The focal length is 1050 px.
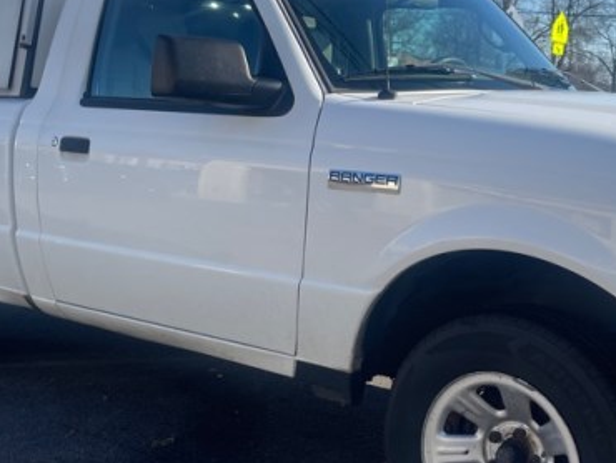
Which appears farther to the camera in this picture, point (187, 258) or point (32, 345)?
point (32, 345)

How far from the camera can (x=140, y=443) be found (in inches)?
184

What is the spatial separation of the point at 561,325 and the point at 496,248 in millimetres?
301

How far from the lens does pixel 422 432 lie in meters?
3.39

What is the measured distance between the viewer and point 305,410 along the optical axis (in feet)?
16.9

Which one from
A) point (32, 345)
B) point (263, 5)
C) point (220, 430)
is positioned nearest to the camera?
point (263, 5)

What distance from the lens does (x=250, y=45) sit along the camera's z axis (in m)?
3.95

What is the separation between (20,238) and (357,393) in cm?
184

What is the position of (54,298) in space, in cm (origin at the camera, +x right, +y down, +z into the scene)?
(-112, 30, 472)

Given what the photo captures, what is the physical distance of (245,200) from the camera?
3793 mm

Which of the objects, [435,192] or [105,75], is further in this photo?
[105,75]

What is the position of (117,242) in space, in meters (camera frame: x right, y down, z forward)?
(-0.76, 0.05, 4.29)

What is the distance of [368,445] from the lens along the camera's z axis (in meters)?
4.68

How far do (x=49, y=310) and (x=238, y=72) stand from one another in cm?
177

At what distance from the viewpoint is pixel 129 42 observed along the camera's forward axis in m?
4.42

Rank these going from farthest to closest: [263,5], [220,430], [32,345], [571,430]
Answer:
[32,345] > [220,430] > [263,5] > [571,430]

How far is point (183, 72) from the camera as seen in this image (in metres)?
3.60

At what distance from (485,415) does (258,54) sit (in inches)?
61.0

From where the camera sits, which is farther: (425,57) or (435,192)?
(425,57)

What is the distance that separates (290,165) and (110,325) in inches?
53.1

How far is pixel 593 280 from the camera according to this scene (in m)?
2.94

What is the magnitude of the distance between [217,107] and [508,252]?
1.29 m

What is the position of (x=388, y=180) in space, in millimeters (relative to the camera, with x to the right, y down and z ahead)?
(260, -162, 3374)
